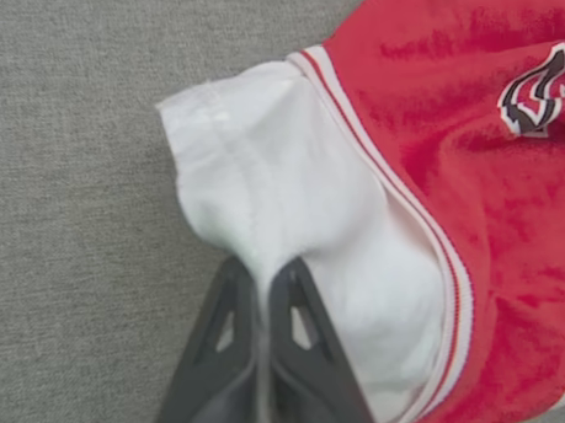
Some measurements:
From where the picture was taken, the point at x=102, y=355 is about 17.1 cm away.
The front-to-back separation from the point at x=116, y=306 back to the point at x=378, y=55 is 5.5 cm.
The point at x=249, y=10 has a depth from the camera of 22.7 cm.
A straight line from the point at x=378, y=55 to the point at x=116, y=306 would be 13.4 cm long.
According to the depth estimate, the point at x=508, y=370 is 20.8 cm from the camera.
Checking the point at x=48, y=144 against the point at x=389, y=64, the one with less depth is the point at x=48, y=144.
